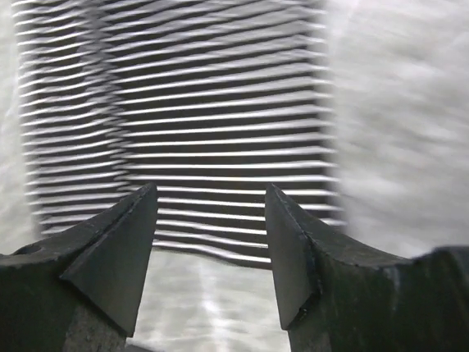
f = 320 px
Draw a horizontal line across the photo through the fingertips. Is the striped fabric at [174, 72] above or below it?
In the photo, the striped fabric at [174, 72] is above the fingertips.
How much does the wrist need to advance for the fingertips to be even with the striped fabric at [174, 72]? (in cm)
The striped fabric at [174, 72] lies ahead of the gripper tips, along the gripper axis, by 14.6 cm.
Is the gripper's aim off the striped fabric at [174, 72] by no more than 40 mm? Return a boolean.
false
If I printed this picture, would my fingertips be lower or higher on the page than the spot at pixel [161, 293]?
The fingertips are higher in the picture.
